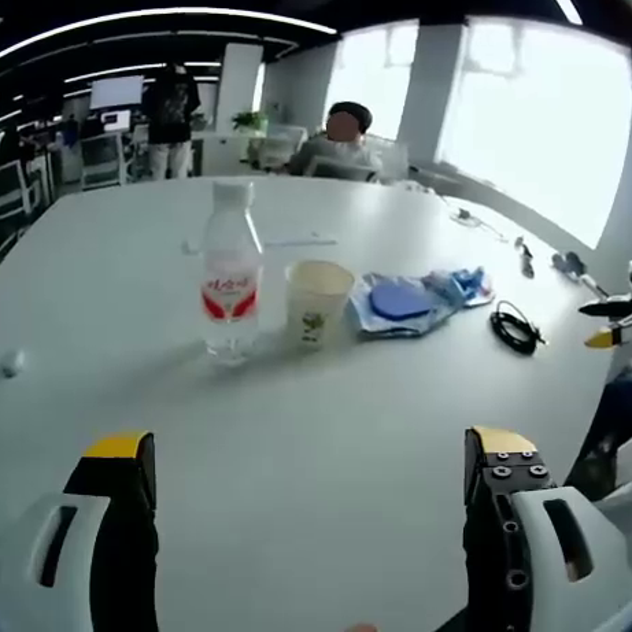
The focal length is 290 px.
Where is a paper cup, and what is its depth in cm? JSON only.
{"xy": [318, 303], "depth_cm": 27.9}
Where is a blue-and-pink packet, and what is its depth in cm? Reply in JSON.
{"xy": [462, 281], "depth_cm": 47.1}
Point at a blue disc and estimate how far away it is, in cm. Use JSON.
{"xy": [398, 303], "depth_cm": 40.3}
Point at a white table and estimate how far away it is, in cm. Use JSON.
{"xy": [287, 440], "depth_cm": 23.2}
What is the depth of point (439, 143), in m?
2.237
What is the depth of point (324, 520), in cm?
17.9
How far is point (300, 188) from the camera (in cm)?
90.8
